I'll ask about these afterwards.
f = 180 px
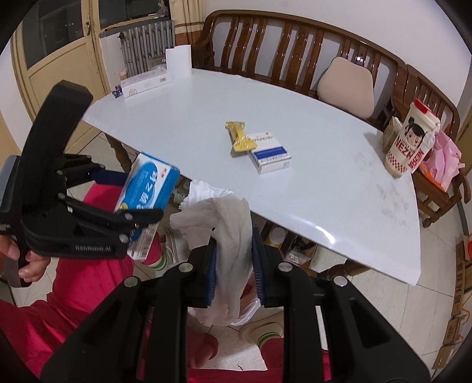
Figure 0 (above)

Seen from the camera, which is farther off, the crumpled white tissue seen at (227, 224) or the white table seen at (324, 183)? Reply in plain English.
The white table, it's more distant.
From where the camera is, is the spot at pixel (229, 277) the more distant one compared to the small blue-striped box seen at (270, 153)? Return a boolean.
false
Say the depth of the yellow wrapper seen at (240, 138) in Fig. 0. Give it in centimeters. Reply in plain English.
It's 29.0 centimetres away.
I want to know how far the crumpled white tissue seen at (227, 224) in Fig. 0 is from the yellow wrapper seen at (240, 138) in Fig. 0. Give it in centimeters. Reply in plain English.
It comes to 20.8 centimetres.
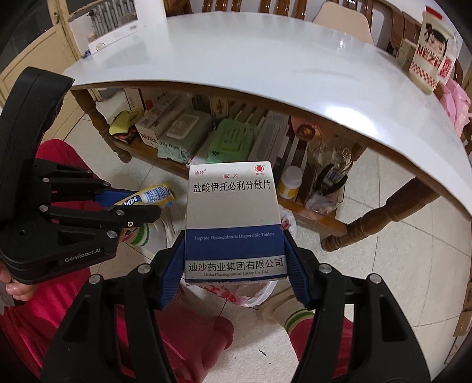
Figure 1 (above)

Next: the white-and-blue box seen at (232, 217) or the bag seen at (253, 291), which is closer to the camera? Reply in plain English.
The white-and-blue box sits closer.
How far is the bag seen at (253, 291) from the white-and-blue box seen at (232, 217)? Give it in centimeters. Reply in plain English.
~29.3 centimetres
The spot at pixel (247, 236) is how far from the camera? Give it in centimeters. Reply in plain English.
I'd say 10.4 centimetres.
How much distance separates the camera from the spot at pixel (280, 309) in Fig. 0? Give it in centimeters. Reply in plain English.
Roughly 58.5 centimetres from the viewpoint.
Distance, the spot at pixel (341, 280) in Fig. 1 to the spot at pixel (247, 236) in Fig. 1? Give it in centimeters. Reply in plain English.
The distance is about 5.9 centimetres.
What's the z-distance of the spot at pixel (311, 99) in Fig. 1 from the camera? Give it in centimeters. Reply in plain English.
The spot at pixel (311, 99) in Fig. 1 sits about 12.0 centimetres away.
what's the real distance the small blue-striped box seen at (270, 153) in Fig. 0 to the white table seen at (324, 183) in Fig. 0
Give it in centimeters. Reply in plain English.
11.2 centimetres
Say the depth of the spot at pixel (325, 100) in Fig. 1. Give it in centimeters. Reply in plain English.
11.8 centimetres, roughly.
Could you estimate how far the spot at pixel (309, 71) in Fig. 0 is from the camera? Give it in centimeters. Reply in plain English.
Close to 104.6 centimetres.
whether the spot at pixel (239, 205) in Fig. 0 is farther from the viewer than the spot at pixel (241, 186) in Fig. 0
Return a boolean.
false
